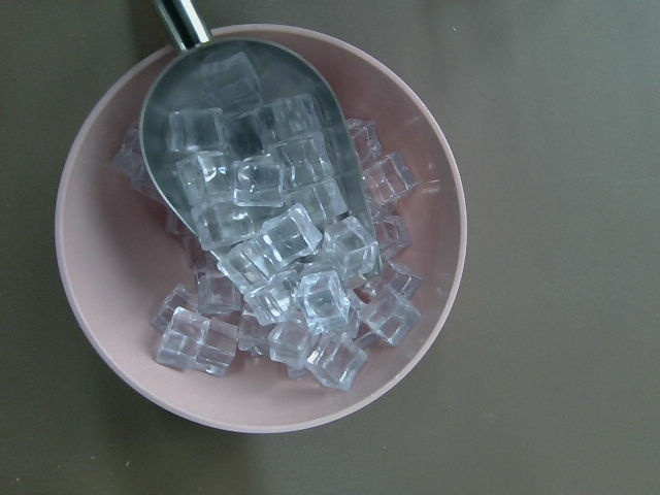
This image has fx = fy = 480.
The camera is separated from the spot at pixel (129, 356) by 24.3 cm.
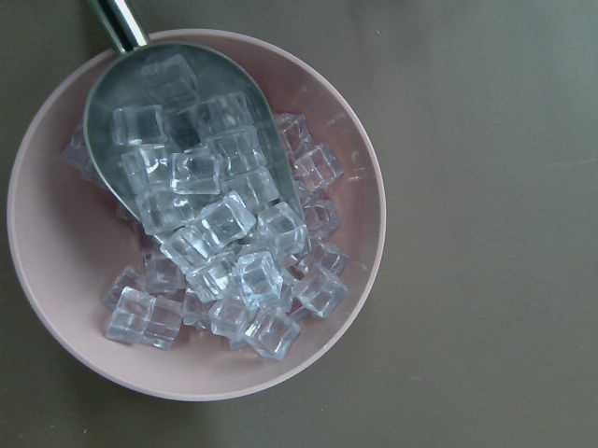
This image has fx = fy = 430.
The camera is separated from the spot at pixel (262, 161) by 24.7 cm.
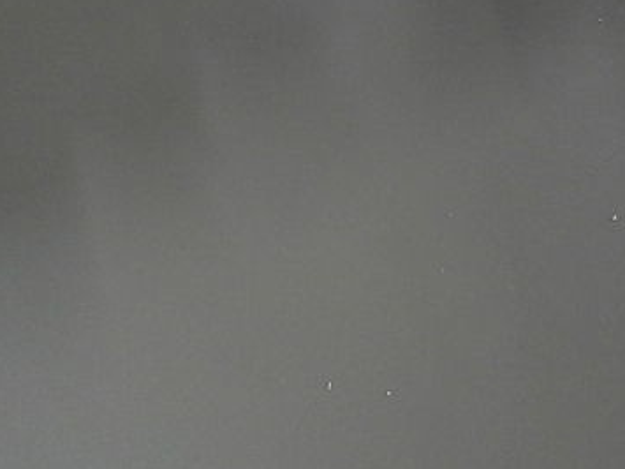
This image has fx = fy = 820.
The camera is separated from the spot at pixel (169, 64) by 37.2 cm.
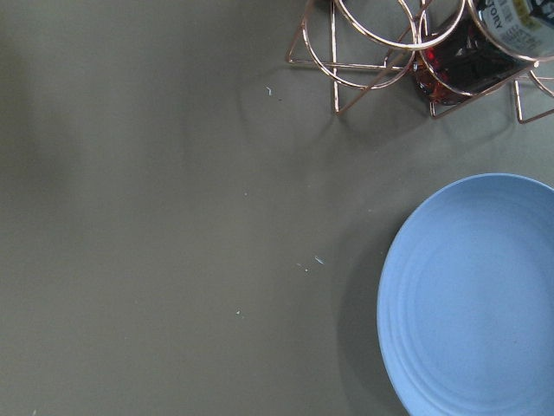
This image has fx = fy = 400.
The camera is separated from the spot at pixel (420, 135) by 35.6 cm.
